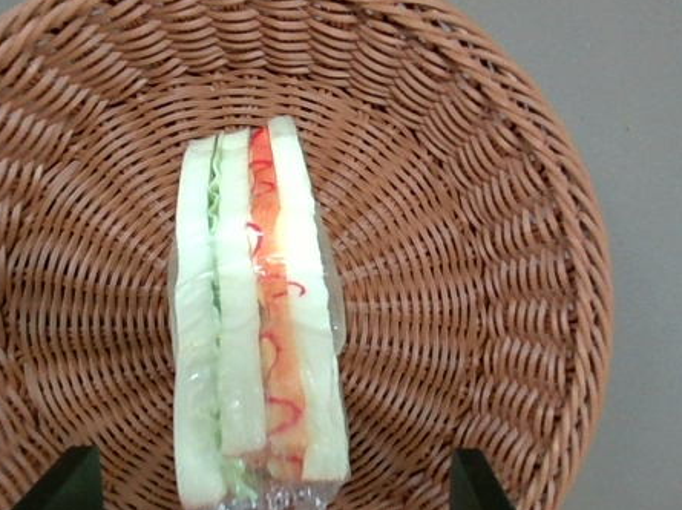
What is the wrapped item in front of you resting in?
A brown wicker basket
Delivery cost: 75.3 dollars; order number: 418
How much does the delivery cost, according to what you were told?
The delivery costs 75.3 dollars.
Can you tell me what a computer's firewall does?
A firewall filters network traffic to block unwanted connections.
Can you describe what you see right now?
I see a sandwich in clear wrapping lying in a round brown wicker basket on a grey surface, with two dark gripper tips at the bottom edge of the view.
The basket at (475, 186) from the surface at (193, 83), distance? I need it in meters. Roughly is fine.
I get 0.13 m.
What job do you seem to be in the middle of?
I seem to be picking up a wrapped sandwich from a basket or placing it there.
